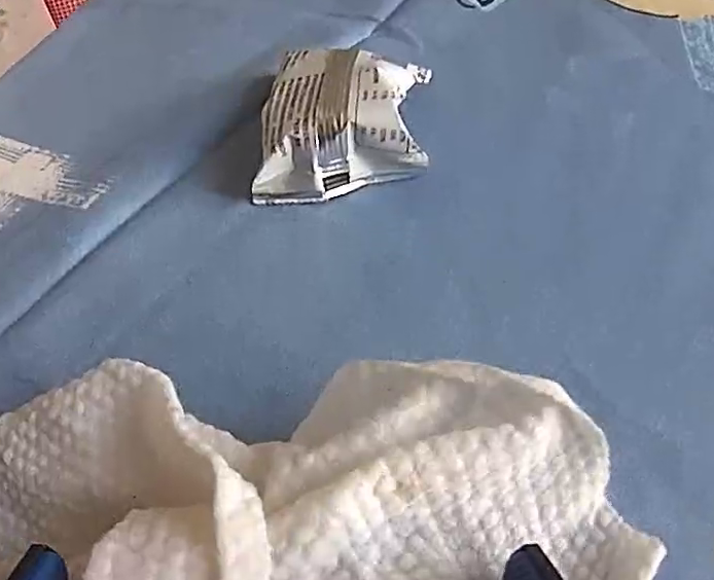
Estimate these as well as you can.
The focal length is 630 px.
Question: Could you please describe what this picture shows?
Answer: A small crumpled packet with printed text and a bumpy white cloth lie on blue fabric, with two dark gripper tips visible at the bottom edge.

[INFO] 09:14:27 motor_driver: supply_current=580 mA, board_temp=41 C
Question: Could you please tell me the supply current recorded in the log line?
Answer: The recorded supply current is 580 mA.

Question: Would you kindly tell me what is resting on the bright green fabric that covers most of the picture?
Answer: The fabric is actually blue.

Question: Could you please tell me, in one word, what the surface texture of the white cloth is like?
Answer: Bumpy

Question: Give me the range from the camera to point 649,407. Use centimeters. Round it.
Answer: Relative to the camera, point 649,407 sits at a depth of 15 cm.

